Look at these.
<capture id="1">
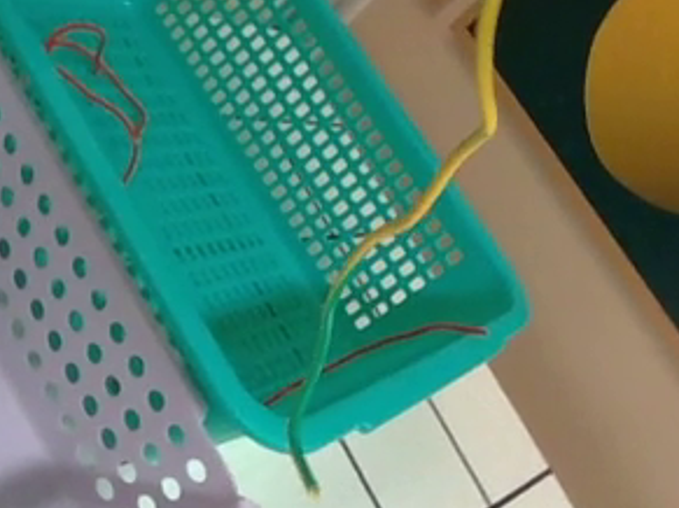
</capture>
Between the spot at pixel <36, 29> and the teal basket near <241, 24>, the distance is 0.126 meters.
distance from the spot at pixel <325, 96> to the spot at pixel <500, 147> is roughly 0.210 meters
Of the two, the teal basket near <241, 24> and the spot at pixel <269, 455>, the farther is the teal basket near <241, 24>.
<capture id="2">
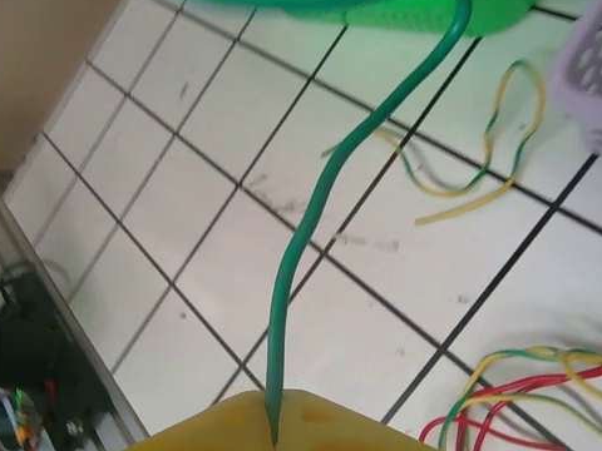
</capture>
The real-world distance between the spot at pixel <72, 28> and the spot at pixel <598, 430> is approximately 0.663 meters.
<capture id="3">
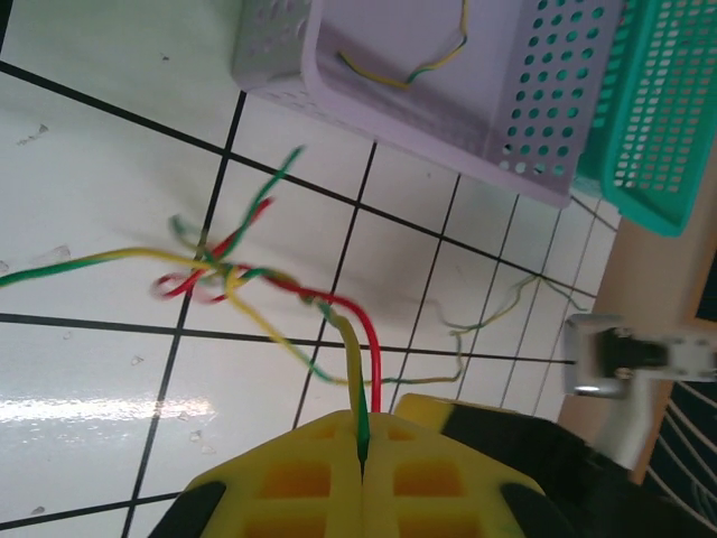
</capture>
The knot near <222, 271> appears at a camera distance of 0.249 meters.
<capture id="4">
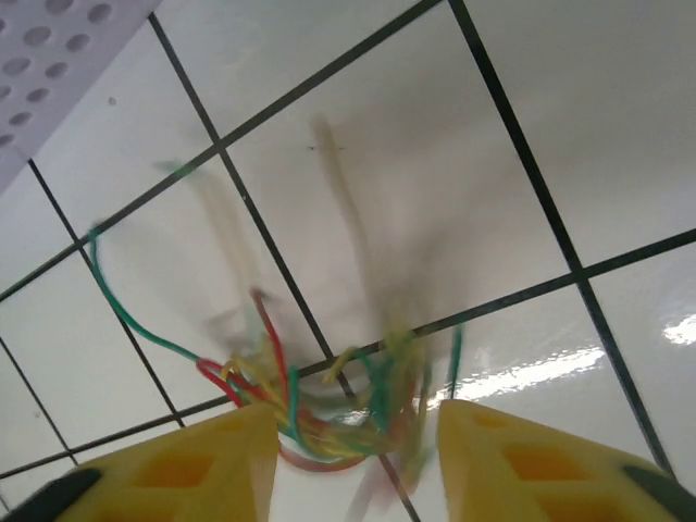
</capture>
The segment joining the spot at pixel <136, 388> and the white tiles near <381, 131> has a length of 0.185 meters.
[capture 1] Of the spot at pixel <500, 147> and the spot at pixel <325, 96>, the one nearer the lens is the spot at pixel <325, 96>.
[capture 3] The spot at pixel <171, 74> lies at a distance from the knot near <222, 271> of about 0.103 meters.
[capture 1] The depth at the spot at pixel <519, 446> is 0.633 meters.
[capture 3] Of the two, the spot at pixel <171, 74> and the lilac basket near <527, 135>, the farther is the lilac basket near <527, 135>.
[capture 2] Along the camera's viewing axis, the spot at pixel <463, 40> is 0.334 meters out.
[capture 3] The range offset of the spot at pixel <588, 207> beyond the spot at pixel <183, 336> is 0.312 meters.
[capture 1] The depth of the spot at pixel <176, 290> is 0.319 meters.
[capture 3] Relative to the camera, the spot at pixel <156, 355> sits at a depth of 0.236 meters.
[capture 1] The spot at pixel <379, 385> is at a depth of 0.371 meters.
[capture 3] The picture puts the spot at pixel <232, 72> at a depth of 0.227 meters.
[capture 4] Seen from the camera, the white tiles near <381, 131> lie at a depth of 0.150 meters.
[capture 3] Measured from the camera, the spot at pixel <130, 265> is 0.218 meters away.
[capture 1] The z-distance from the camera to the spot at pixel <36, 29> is 0.517 meters.
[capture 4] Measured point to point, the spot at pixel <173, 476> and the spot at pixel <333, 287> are 0.107 meters apart.
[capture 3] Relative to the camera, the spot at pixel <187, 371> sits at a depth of 0.250 meters.
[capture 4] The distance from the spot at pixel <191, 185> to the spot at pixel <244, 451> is 0.138 meters.
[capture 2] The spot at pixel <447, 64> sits 0.335 meters from the camera.
